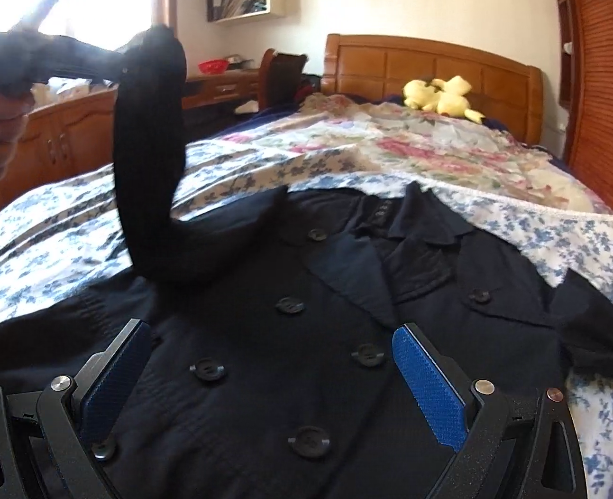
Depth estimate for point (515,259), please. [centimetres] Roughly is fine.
32 centimetres

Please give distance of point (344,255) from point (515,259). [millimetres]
239 millimetres

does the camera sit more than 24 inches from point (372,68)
Yes

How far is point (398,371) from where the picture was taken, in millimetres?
209 millimetres

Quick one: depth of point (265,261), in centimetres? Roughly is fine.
33 centimetres

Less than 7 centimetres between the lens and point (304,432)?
No

